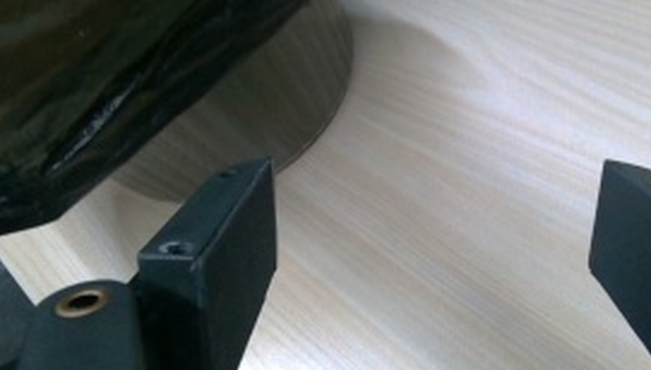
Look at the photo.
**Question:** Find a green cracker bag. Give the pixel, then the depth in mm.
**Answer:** I don't see a green cracker bag.

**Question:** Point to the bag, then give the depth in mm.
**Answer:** [68, 10], 127 mm

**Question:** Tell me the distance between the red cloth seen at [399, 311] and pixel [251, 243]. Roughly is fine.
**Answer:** No red cloth in view, so I can't say.

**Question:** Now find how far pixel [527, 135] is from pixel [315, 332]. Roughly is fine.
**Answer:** ~135 mm

